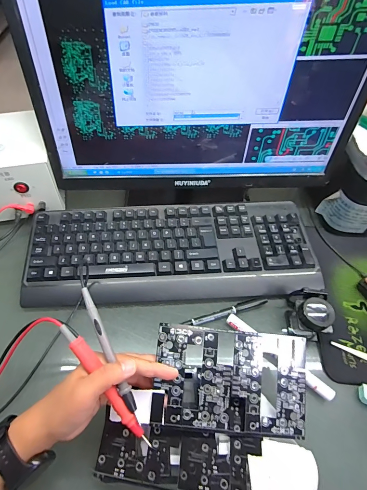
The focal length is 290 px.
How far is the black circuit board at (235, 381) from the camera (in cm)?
31.0
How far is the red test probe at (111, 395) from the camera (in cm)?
27.8
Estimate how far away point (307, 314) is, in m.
0.359
